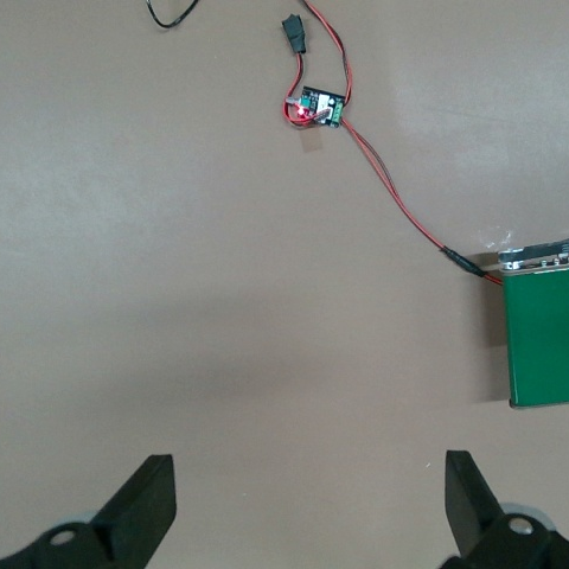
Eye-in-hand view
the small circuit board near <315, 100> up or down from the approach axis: up
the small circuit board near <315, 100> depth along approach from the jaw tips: 14.8 in
